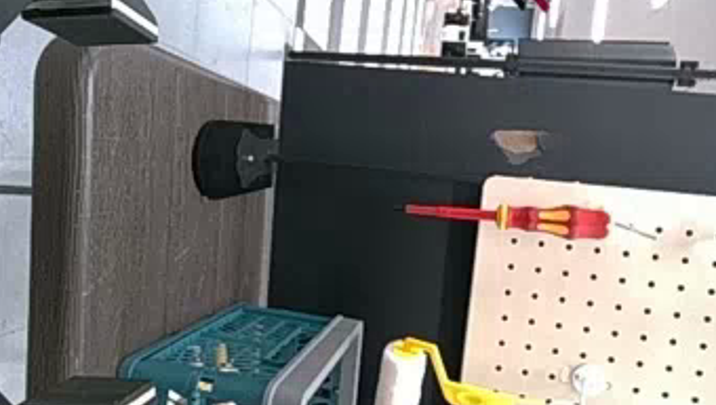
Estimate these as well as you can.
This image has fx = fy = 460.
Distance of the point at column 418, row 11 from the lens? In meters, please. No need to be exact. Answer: About 4.40 m.
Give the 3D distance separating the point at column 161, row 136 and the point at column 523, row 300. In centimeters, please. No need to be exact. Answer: About 40 cm.
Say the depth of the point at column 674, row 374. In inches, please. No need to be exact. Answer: About 18 in.
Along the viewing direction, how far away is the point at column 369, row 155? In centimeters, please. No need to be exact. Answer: About 58 cm.
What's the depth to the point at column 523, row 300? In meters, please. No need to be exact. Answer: About 0.50 m.
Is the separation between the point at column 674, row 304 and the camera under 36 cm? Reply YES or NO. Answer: NO.
